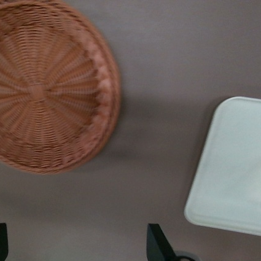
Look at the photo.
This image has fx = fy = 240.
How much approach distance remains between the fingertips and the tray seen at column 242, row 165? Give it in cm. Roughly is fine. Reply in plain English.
Along the tool axis, the tray seen at column 242, row 165 sits beyond the tool tip by 28 centimetres.
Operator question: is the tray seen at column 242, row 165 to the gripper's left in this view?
nope
